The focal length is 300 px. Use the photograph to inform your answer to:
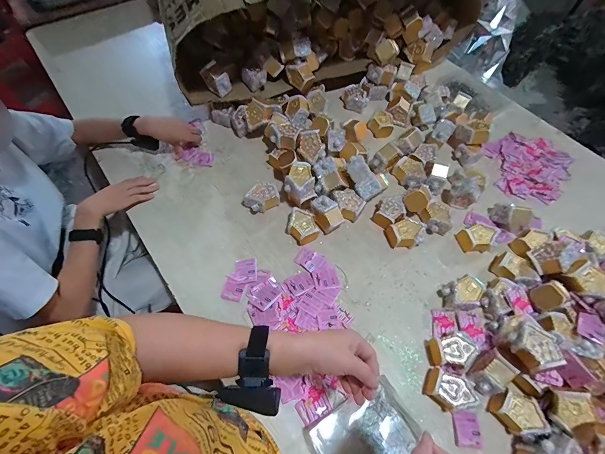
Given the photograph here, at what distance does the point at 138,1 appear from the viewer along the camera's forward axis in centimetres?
109.3

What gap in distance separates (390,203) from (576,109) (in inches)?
81.37

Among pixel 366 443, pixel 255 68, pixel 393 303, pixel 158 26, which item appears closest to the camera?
pixel 366 443

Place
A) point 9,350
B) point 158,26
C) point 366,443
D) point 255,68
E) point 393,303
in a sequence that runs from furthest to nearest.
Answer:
1. point 158,26
2. point 255,68
3. point 393,303
4. point 366,443
5. point 9,350

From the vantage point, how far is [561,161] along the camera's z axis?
2.807 ft

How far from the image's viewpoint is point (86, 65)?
99.7 cm

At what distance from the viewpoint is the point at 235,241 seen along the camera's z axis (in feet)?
2.348

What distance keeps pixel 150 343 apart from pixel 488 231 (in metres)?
0.724

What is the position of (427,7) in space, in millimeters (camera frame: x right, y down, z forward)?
(369, -649, 886)

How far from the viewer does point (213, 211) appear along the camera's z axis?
29.72 inches

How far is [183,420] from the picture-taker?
0.285 m

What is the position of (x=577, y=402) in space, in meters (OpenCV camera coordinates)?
(0.457, 0.292, 0.498)

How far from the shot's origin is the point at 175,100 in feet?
3.081

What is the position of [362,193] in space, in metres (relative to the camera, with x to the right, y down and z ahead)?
(0.149, -0.082, 0.741)

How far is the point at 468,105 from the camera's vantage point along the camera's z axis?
917mm

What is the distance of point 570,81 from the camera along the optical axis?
6.349ft

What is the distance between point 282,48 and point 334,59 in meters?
0.229

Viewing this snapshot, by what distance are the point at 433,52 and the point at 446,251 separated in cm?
71.8

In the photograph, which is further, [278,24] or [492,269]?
[278,24]

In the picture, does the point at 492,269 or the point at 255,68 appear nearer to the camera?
the point at 492,269

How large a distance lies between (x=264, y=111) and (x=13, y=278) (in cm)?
62.9

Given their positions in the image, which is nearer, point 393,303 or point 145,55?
point 393,303

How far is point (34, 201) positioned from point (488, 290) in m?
1.035
